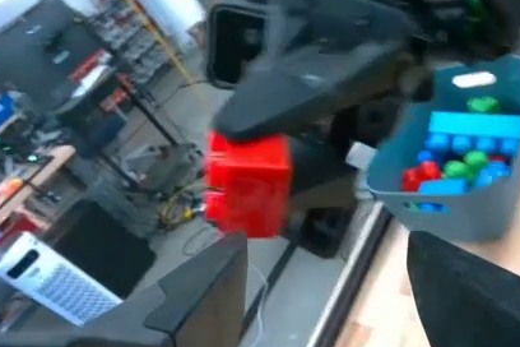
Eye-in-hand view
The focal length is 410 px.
Prompt: Robot, is the red cube at (250,180) under 6.6 cm from your finger tips? Write 1 for yes and 0 for no.
Response: 1

